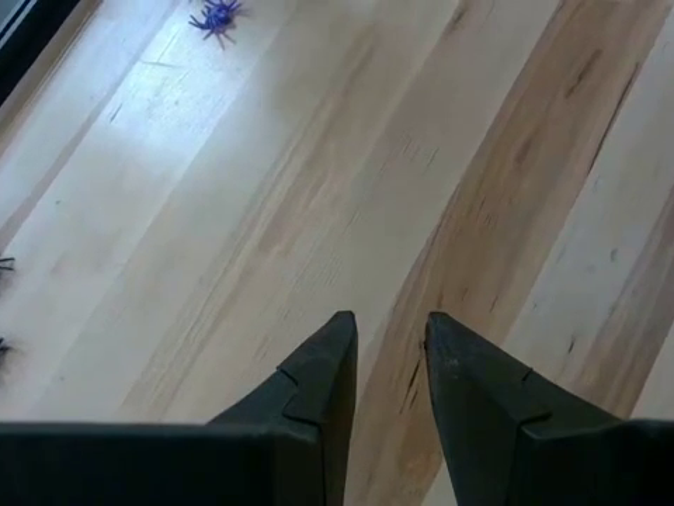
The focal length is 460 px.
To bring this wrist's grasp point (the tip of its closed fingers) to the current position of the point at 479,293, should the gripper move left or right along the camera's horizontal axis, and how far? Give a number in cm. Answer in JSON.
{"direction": "right", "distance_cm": 4.0}

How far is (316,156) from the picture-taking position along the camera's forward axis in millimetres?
217

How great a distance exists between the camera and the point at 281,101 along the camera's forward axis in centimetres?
23.6

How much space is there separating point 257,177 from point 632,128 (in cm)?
16.3

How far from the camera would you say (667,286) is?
14.9 centimetres

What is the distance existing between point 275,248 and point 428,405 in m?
0.10

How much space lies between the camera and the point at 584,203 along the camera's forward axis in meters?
0.17

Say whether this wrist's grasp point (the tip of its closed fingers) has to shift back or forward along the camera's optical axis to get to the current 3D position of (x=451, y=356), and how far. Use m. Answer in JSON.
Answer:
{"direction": "back", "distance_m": 0.028}

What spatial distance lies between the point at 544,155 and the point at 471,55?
6.2cm

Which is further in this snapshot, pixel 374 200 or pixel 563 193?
pixel 374 200

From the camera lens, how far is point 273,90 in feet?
0.79

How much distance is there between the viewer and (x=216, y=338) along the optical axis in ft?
0.66

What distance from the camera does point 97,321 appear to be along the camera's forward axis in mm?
229

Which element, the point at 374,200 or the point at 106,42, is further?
the point at 106,42

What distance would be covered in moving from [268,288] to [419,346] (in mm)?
71

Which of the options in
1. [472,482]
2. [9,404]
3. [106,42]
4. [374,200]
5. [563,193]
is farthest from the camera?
[106,42]

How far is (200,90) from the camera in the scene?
0.854 feet

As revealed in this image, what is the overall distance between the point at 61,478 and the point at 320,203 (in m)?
0.18

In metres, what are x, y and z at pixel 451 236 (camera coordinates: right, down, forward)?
(0.046, -0.006, 0.181)

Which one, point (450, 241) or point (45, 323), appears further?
point (45, 323)

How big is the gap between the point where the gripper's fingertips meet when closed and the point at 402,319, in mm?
69

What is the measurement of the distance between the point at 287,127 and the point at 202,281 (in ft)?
0.28

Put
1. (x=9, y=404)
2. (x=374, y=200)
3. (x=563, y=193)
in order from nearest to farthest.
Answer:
(x=563, y=193) < (x=374, y=200) < (x=9, y=404)

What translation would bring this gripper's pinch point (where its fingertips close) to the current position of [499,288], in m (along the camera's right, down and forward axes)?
(0.046, -0.007, 0.059)

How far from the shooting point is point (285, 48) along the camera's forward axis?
0.25 m

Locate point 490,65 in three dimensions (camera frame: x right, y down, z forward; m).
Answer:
(0.069, -0.084, 0.201)

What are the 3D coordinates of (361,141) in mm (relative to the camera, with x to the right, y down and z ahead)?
(12, -52, 211)
